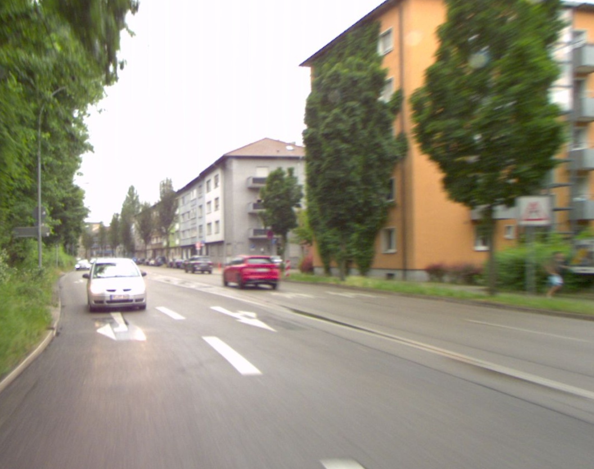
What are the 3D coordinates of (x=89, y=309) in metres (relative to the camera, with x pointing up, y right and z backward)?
(-2.39, -6.66, -15.27)

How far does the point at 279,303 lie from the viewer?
675 inches

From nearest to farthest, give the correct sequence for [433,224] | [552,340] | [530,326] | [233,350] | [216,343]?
[233,350] → [216,343] → [552,340] → [530,326] → [433,224]

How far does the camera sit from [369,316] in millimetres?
14046

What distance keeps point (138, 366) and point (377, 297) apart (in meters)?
14.8

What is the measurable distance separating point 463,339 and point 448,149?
27.0ft

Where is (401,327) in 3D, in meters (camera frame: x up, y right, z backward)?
(-2.07, 2.07, -12.29)

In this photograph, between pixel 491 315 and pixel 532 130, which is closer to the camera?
pixel 491 315

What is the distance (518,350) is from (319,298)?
10.3m

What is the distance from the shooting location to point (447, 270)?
2790 cm

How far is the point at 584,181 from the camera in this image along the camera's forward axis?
35.0m

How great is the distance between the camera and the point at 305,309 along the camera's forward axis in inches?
603

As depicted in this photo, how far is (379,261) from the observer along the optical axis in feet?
105

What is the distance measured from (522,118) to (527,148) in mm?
1993

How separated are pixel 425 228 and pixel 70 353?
23759 millimetres

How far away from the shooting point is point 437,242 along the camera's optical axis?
98.1 ft

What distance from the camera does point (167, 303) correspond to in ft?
54.9

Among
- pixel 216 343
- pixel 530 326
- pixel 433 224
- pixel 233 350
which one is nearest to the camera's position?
pixel 233 350

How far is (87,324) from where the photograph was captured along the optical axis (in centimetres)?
1185

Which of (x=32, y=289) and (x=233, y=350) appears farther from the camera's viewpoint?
(x=32, y=289)

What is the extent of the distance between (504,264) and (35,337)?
17.9m

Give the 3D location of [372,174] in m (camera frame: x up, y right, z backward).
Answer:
(2.83, 3.16, -26.71)

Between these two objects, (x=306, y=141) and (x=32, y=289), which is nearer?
(x=32, y=289)
